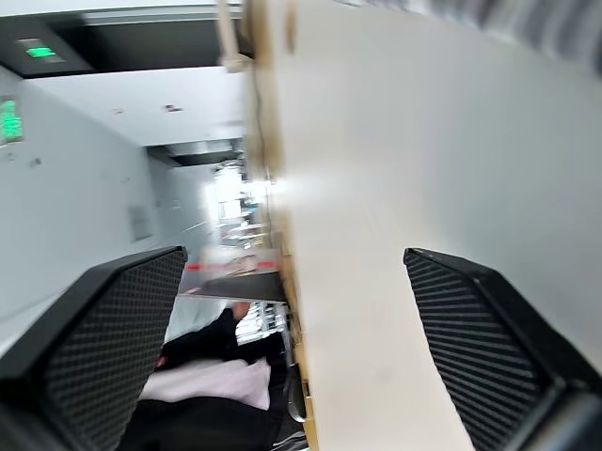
pixel (496,232) z-depth ... 8.3 centimeters
pixel (521,144) depth ... 7.1 centimeters
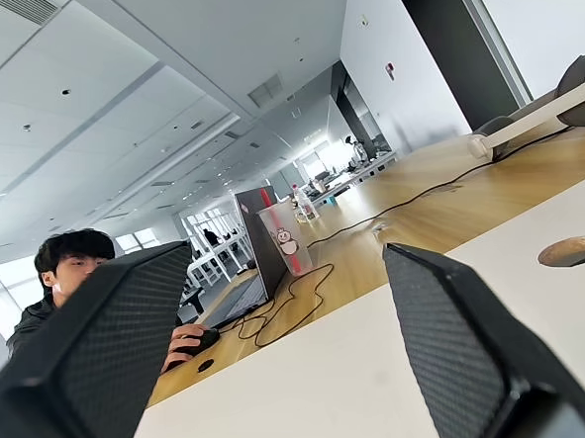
pixel (310,365) z-depth ... 31.7 centimeters
pixel (151,26) depth ... 225.0 centimeters
